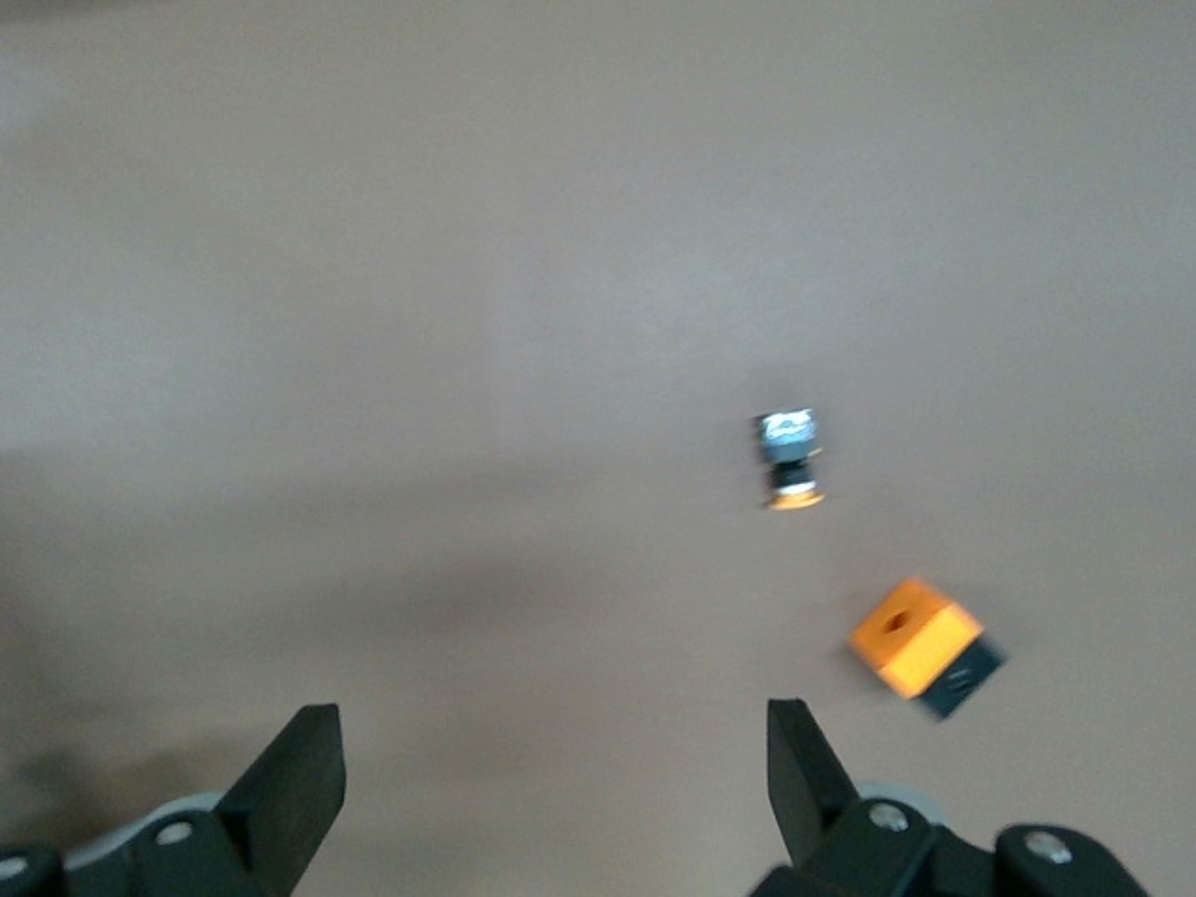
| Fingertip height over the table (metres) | 0.434 |
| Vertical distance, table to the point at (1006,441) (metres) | 0.000 |
